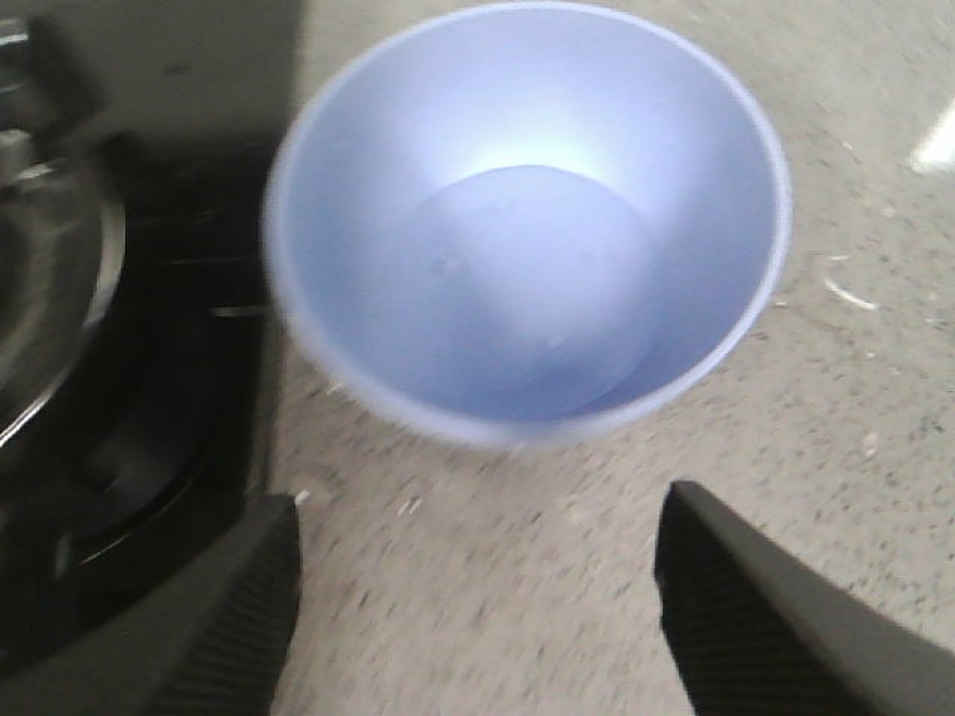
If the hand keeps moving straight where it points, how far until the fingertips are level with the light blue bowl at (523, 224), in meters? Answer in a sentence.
The forward offset of the light blue bowl at (523, 224) from the gripper's fingertips along the gripper's pointing direction is 0.185 meters.
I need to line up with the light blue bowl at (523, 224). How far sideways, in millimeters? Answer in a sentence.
With respect to the gripper tips, the lateral displacement of the light blue bowl at (523, 224) is 18 millimeters to the right.
